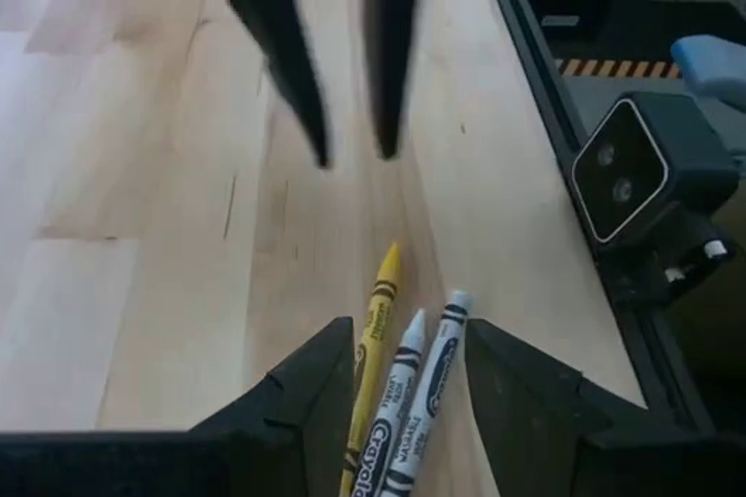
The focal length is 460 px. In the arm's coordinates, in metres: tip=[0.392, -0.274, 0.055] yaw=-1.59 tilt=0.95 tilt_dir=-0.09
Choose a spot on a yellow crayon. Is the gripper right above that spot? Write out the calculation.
Yellow crayon: pixel (368, 367)
Where the gripper would land: (388, 398)
Offset right in the image ~ -0.006 m
Offset up in the image ~ 0.010 m
Image right, in the arm's axes = (cos(yaw), sin(yaw)) = (cos(-1.59), sin(-1.59)) = (-0.019, -1.000)
Image up, in the arm's axes = (-sin(yaw), cos(yaw)) = (1.000, -0.019)
Move = offset right * image right + offset up * image up = -0.006 * (-0.019, -1.000) + 0.010 * (1.000, -0.019) = (0.010, 0.006) m
Target = tip + move = (0.392, -0.274) + (0.010, 0.006) = (0.402, -0.268) m
Distance to move = sqrt(0.010**2 + 0.006**2) = 0.012 m
Lined up (within 0.02 m)? 0.012 < 0.02, so yes
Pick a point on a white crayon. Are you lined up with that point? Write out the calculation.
White crayon: pixel (427, 397)
Where the gripper would land: (388, 398)
Offset right in the image ~ 0.013 m
Offset up in the image ~ 0.000 m
Image right, in the arm's axes = (cos(yaw), sin(yaw)) = (cos(-1.59), sin(-1.59)) = (-0.019, -1.000)
Image up, in the arm's axes = (-sin(yaw), cos(yaw)) = (1.000, -0.019)
Move = offset right * image right + offset up * image up = 0.013 * (-0.019, -1.000) + 0.000 * (1.000, -0.019) = (0.000, -0.013) m
Target = tip + move = (0.392, -0.274) + (0.000, -0.013) = (0.392, -0.287) m
Distance to move = sqrt(0.000**2 + (-0.013)**2) = 0.013 m
Lined up (within 0.02 m)? 0.013 < 0.02, so yes
